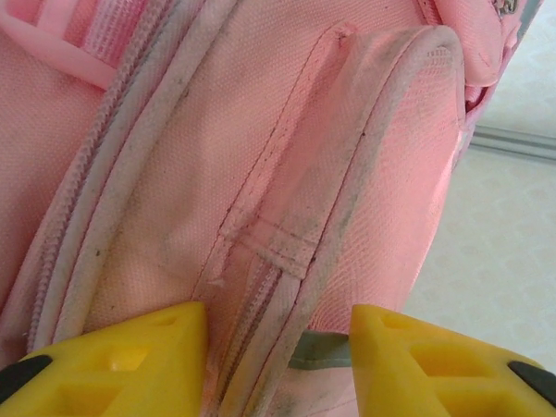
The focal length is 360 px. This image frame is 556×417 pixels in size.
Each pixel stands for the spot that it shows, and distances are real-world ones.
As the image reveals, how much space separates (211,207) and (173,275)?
0.058 ft

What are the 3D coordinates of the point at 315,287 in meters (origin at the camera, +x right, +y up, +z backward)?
(0.008, -0.017, -0.078)

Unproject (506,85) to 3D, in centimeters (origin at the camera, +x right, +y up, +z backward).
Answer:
(34.2, 18.4, -53.9)

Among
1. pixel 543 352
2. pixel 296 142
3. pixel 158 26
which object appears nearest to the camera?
pixel 158 26

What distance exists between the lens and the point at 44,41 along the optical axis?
0.063 m

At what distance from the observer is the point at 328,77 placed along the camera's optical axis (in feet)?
0.288

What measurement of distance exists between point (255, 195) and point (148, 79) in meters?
0.034

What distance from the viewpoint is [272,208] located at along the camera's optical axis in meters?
0.084

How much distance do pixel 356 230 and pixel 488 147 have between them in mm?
694

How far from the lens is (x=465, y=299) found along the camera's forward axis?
0.628 metres

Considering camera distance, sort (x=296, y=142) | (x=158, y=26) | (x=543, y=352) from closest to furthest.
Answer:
(x=158, y=26) < (x=296, y=142) < (x=543, y=352)

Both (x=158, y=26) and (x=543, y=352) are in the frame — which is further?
(x=543, y=352)

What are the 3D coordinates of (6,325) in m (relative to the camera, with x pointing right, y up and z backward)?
(-0.054, -0.023, -0.072)

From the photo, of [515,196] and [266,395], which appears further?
[515,196]

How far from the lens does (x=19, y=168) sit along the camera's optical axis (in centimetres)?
6.8

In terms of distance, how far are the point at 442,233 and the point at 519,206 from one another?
13.6cm

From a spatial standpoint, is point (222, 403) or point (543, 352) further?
point (543, 352)

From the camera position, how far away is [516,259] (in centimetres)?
61.6

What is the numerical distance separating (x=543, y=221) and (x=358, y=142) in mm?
695

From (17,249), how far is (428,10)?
0.128 metres

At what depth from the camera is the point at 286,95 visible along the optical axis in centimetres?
8.6

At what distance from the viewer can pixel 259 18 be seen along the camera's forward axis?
7.7 centimetres

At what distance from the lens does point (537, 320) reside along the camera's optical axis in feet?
1.908
